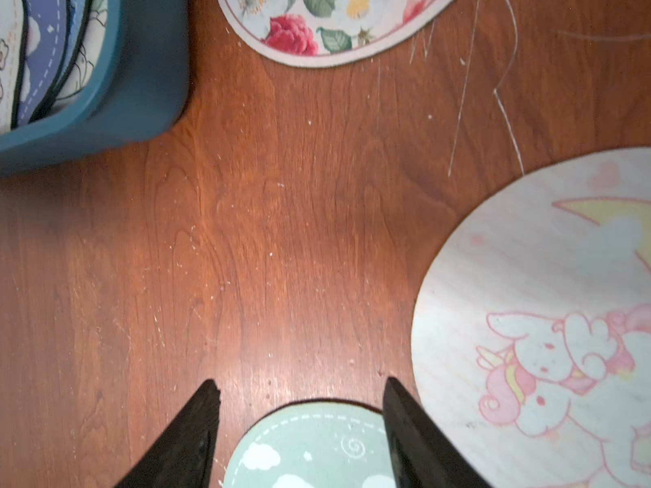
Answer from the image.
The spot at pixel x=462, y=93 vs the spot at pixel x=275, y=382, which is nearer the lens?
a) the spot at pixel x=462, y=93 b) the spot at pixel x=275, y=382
a
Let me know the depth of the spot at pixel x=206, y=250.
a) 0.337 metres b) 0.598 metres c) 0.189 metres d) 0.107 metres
c
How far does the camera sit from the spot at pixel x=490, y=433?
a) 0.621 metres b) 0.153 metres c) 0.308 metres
b
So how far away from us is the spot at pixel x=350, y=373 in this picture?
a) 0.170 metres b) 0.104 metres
a
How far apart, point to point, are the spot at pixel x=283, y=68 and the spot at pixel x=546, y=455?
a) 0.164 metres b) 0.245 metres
b
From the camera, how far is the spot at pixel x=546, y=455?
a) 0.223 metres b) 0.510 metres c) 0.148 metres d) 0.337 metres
c
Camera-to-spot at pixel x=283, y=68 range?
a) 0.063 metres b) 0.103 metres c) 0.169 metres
c
